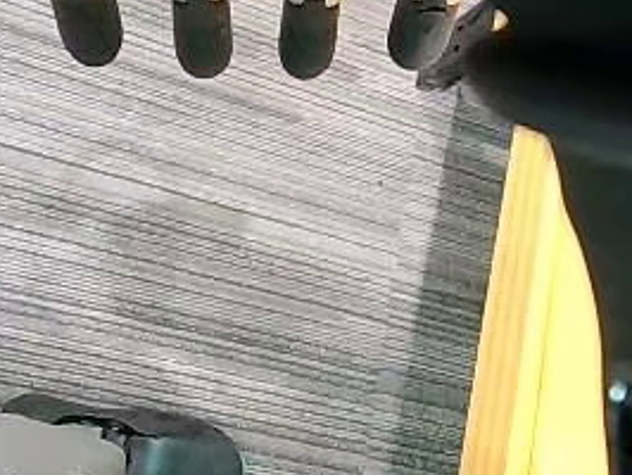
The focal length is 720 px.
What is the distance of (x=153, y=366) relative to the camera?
560 mm

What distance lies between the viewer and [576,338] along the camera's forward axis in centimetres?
44.8

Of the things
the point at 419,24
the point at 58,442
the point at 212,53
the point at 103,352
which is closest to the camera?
the point at 419,24

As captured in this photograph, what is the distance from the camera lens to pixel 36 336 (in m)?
0.533

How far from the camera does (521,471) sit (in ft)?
1.399

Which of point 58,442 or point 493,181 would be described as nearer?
point 58,442

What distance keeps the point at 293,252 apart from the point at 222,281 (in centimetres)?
6.7

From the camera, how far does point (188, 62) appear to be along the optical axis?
20.6 cm

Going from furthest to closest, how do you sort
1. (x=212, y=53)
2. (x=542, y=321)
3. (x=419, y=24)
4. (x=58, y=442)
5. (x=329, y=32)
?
(x=542, y=321), (x=58, y=442), (x=212, y=53), (x=329, y=32), (x=419, y=24)

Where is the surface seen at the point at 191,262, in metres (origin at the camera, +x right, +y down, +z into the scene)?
(-0.102, 0.019, 0.579)

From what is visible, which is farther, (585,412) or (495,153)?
(495,153)

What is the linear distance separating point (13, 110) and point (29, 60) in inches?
1.71

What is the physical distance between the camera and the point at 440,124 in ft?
2.230

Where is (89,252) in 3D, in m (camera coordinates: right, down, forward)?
(-0.178, 0.011, 0.552)

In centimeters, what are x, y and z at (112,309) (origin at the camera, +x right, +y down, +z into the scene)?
(-15.9, 5.5, 55.4)

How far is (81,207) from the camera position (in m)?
0.554

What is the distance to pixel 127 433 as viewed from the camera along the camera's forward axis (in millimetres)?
515

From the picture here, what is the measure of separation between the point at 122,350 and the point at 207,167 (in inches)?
6.38

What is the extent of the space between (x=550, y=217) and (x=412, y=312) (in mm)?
215

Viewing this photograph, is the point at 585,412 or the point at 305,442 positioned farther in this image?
the point at 305,442

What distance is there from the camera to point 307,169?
2.051 ft

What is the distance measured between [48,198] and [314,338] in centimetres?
24.4

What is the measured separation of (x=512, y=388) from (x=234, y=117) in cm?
31.5
